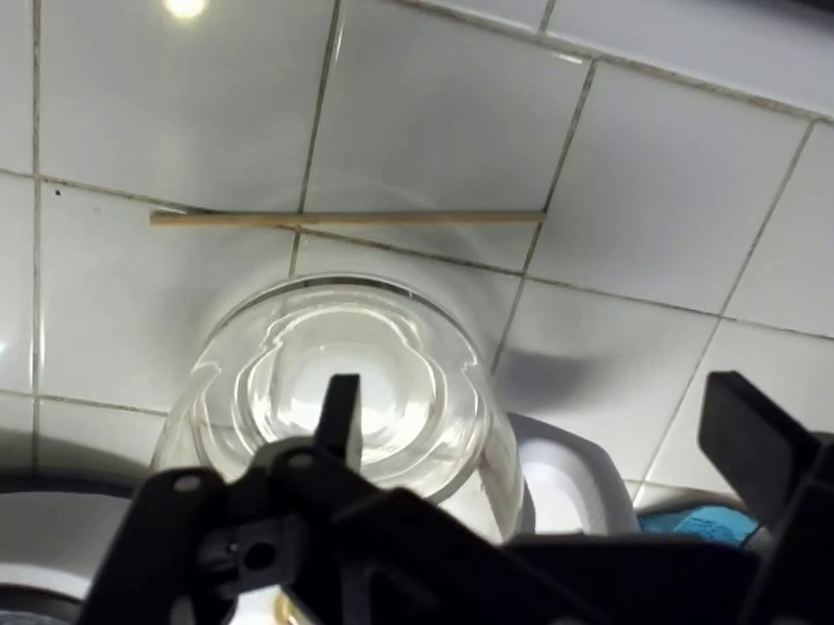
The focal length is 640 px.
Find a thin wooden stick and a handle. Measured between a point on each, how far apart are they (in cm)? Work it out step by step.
Thin wooden stick: at (350, 218), depth ≈ 29.3 cm
Handle: at (579, 487), depth ≈ 29.8 cm
Offset across the image ≈ 16.4 cm
Depth offset = 29.8 − 29.3 = 0.5 cm
Total distance = √(offset across the image² + depth offset²) = √(16.4² + 0.5²) = 16.4 cm
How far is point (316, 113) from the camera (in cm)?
27.4
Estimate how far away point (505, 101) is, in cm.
27.9
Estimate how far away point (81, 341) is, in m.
0.309
